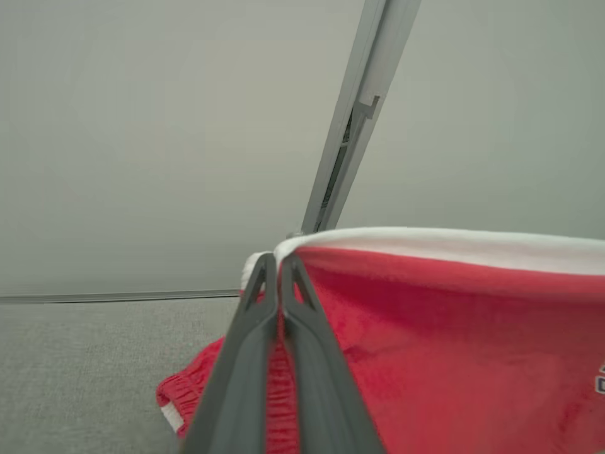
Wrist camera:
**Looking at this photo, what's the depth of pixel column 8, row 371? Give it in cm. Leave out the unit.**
17.5

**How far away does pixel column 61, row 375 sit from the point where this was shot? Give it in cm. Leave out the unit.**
18.2

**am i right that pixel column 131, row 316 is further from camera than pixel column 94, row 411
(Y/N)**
Y

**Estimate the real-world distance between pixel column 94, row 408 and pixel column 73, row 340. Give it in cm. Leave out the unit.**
5.8

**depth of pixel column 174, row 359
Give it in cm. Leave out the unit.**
21.2

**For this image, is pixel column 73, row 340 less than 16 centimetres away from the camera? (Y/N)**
N

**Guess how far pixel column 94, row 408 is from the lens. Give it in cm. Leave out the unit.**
17.0

